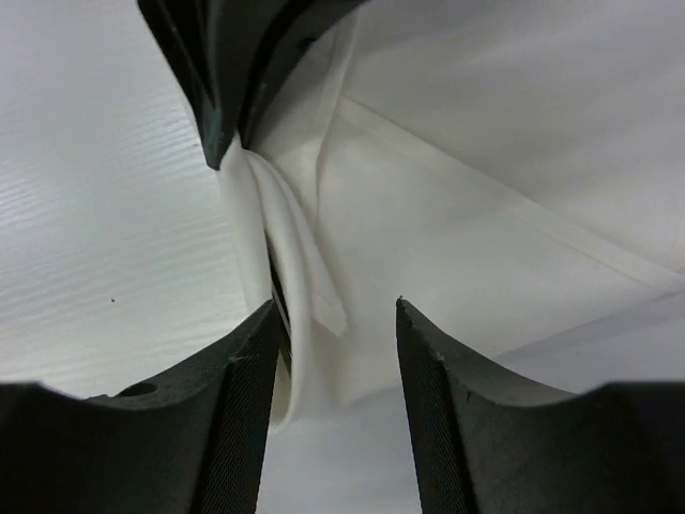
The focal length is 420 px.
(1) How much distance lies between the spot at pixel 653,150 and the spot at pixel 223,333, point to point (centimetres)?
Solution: ~23.3cm
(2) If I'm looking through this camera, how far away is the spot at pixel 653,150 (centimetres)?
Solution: The spot at pixel 653,150 sits about 19.7cm away.
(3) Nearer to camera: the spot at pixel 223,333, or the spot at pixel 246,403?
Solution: Looks like the spot at pixel 246,403.
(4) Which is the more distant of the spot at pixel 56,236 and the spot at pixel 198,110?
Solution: The spot at pixel 56,236, I'd say.
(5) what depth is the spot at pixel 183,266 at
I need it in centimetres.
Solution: 22.6cm from the camera.
